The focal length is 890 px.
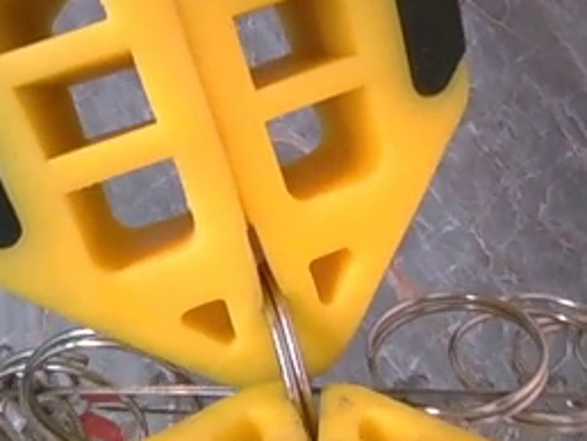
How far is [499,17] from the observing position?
0.345 meters

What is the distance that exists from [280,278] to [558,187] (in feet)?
0.815

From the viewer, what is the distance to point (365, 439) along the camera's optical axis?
0.082 meters

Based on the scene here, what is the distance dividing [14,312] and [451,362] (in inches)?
5.85

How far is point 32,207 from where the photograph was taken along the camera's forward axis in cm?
8.4

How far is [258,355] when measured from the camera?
0.324 feet

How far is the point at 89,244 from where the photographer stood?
0.295 feet

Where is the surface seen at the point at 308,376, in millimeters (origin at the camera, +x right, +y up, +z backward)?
(2, -16, -94)

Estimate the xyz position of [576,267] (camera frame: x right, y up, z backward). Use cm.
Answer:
(10.0, -1.6, -31.5)

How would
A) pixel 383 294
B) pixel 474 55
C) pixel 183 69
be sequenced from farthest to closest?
pixel 474 55, pixel 383 294, pixel 183 69

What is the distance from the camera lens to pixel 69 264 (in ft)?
0.290

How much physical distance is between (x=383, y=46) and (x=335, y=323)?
0.032m

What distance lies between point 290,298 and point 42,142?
32mm

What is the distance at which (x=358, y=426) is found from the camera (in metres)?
0.084

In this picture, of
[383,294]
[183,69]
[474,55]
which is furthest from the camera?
[474,55]

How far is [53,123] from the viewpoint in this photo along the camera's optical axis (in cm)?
8.6

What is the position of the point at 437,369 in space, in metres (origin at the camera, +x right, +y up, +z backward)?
(0.048, -0.049, -0.306)

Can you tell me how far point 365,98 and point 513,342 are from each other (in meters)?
0.232

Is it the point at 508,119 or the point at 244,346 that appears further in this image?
the point at 508,119

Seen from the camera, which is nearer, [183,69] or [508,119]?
[183,69]

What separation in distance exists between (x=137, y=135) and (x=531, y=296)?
24.4 cm

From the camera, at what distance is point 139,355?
300mm
